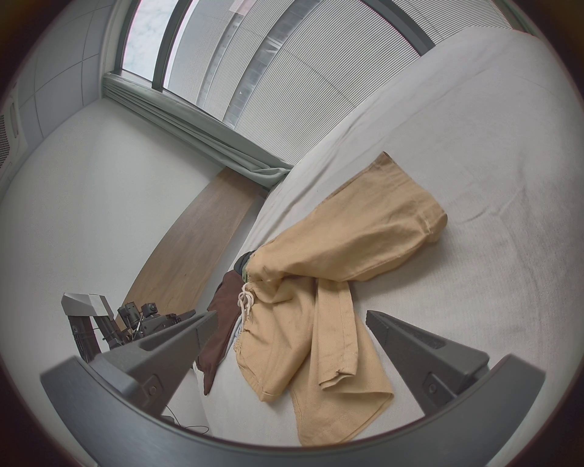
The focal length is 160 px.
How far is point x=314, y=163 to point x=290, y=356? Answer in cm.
Approx. 73.6 centimeters
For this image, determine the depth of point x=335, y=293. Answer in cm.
Approx. 17.9 centimeters
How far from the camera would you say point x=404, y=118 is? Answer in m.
Approx. 0.269 meters
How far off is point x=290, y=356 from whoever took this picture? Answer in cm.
Approx. 16.4 centimeters
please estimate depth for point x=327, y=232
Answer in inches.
Approx. 10.8 inches
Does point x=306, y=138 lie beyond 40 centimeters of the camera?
Yes
